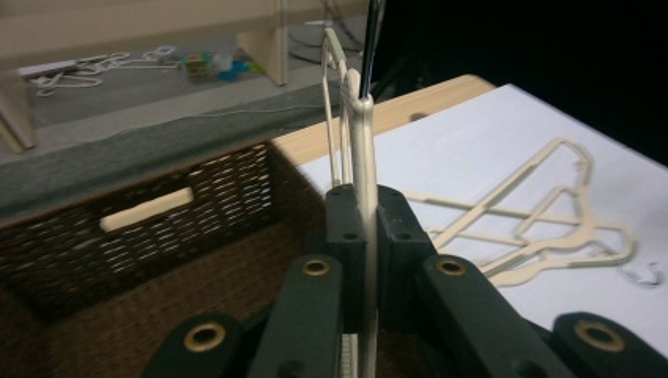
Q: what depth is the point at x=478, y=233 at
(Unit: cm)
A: The point at x=478, y=233 sits about 42.8 cm away.
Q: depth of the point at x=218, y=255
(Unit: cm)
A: It's about 39.3 cm away.
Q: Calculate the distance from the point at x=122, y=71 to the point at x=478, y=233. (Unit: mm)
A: Around 2433 mm, point to point.
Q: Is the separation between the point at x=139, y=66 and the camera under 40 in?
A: no
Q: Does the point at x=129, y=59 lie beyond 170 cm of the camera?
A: yes
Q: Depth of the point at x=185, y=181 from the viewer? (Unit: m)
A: Roughly 0.328 m from the viewpoint.
